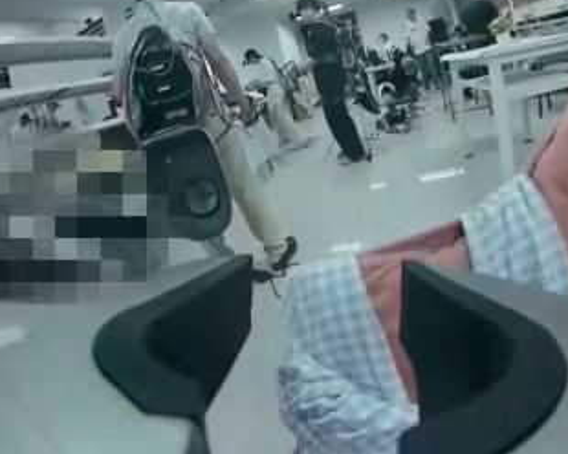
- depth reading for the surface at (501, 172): 1.38 m
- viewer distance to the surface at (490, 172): 1.44 m
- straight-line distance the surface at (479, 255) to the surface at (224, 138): 1.16 m
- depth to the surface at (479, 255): 0.30 m
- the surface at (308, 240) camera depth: 1.64 m
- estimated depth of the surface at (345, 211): 1.77 m
